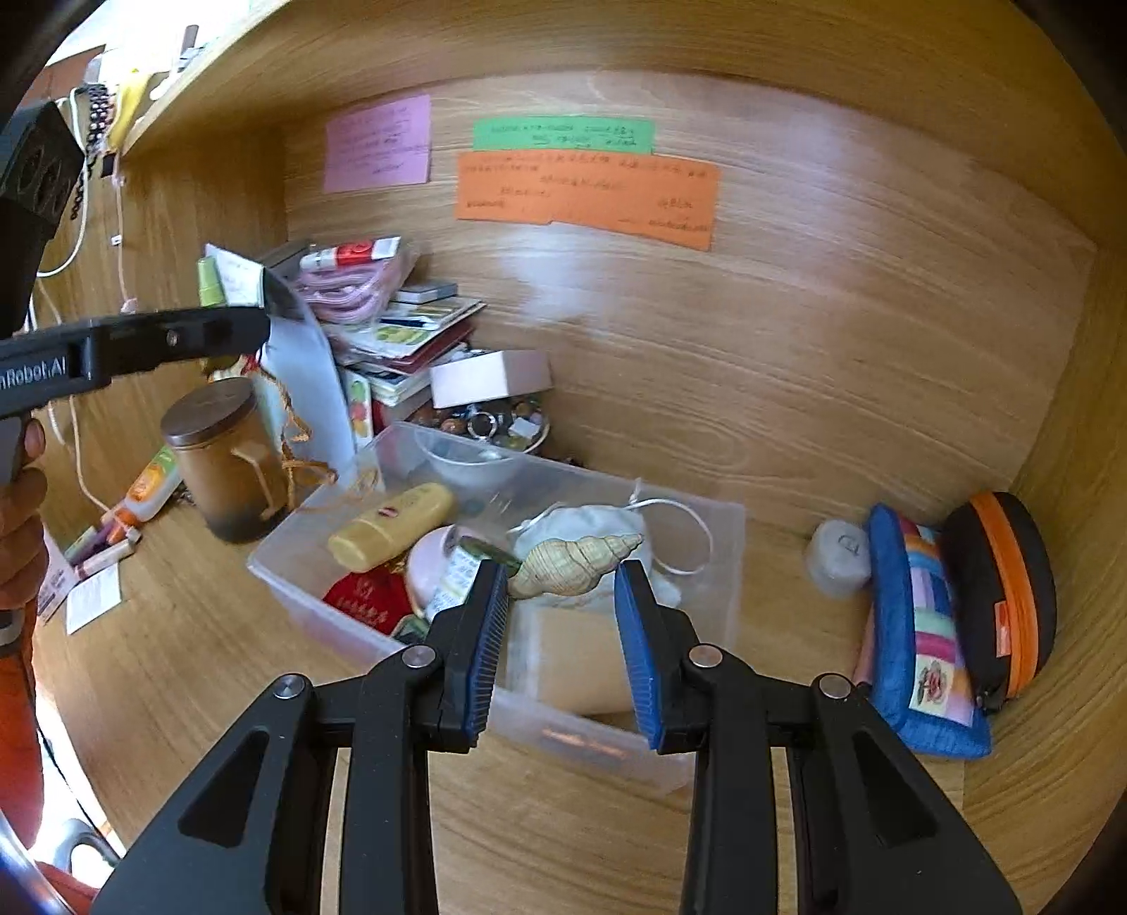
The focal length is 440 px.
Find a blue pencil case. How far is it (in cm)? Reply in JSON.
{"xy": [916, 627], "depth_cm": 18.7}
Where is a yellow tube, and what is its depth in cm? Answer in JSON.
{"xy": [391, 528], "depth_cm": 26.5}
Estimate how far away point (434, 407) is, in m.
0.350
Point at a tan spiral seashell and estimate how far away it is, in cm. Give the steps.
Position in the image: (574, 560)
Edge pixels: (574, 541), (578, 595)
Size in the image = sqrt((578 - 574)^2 + (595 - 541)^2) = 54 px
Actual size: about 1.7 cm
Distance from the camera = focal length * actual size / size in the image = 440 * 1.7 / 54 = 13.9 cm
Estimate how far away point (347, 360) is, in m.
0.293
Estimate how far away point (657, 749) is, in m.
0.065
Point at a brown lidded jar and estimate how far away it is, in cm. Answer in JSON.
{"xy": [222, 458], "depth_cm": 24.6}
